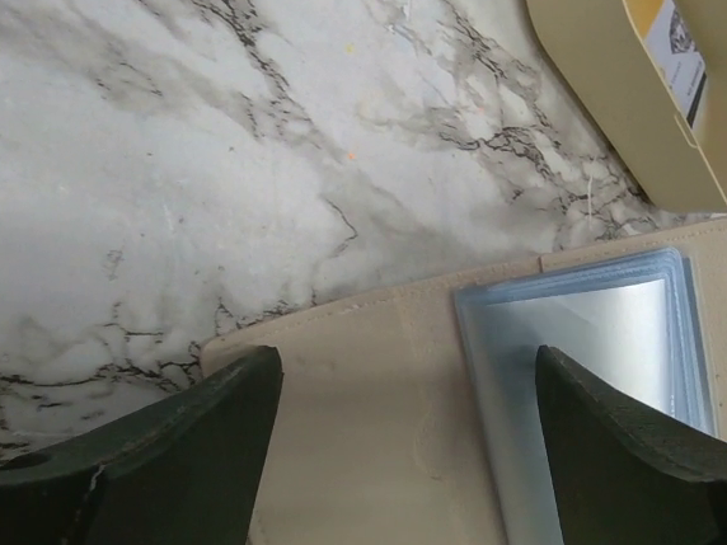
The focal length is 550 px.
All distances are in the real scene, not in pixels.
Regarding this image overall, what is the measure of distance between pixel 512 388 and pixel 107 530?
111 mm

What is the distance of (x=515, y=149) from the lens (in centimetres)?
22.0

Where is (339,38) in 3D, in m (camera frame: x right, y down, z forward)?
(-0.006, -0.070, 0.168)

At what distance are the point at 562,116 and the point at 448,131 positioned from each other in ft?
0.24

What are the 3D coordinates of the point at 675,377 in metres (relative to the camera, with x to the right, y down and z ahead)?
(0.090, 0.030, 0.147)

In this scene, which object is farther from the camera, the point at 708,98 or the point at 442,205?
the point at 708,98

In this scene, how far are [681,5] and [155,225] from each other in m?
0.29

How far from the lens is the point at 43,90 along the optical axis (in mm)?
126

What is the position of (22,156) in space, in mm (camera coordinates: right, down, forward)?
(-70, -24, 124)

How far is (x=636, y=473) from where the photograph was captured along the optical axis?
73 mm

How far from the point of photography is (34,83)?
12.5cm

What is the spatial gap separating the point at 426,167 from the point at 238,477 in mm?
119

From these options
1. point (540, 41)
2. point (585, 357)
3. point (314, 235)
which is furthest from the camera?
point (540, 41)

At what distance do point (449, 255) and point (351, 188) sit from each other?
0.160 ft

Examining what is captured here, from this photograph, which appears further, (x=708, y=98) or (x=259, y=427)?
(x=708, y=98)

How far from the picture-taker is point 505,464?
16.2 cm

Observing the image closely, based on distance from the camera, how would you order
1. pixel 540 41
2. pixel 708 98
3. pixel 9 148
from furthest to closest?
pixel 708 98 > pixel 540 41 > pixel 9 148

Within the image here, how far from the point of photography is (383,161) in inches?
7.10

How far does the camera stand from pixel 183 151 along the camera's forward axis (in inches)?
5.65

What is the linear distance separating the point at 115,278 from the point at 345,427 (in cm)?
7.2

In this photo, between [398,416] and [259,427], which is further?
[398,416]

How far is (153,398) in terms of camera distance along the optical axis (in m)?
0.14

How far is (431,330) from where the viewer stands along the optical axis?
0.17 meters
